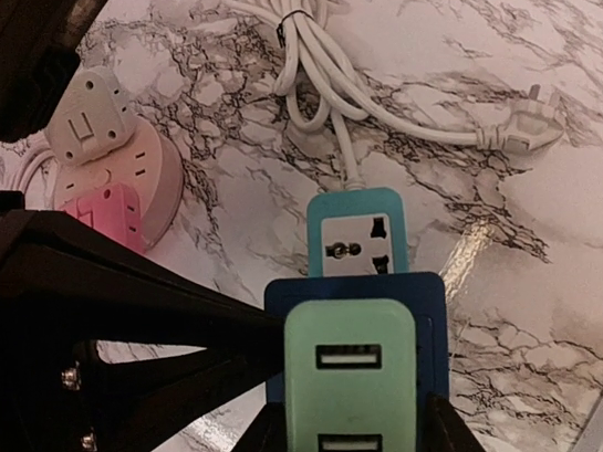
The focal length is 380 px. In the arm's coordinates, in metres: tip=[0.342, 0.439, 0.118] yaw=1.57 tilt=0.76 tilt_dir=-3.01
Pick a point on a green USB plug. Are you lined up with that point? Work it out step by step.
Green USB plug: at (350, 349)
Spot straight below the gripper: (349, 419)
Offset right in the picture: about 0.002 m
Offset up in the picture: about 0.020 m
Picture right, in the arm's axes = (cos(yaw), sin(yaw)) = (cos(1.57), sin(1.57)) = (0.001, 1.000)
Picture up, in the arm's axes = (-sin(yaw), cos(yaw)) = (-1.000, 0.001)
Move = offset right * picture right + offset up * picture up = 0.002 * (0.001, 1.000) + 0.020 * (-1.000, 0.001) = (-0.020, 0.002) m
New position = tip + move = (0.342, 0.439) + (-0.020, 0.002) = (0.322, 0.441) m
Length of the move = sqrt((-0.020)^2 + 0.002^2) = 0.02010 m
Lined up (within 0.02 m)? 0.02010 >= 0.02, so no
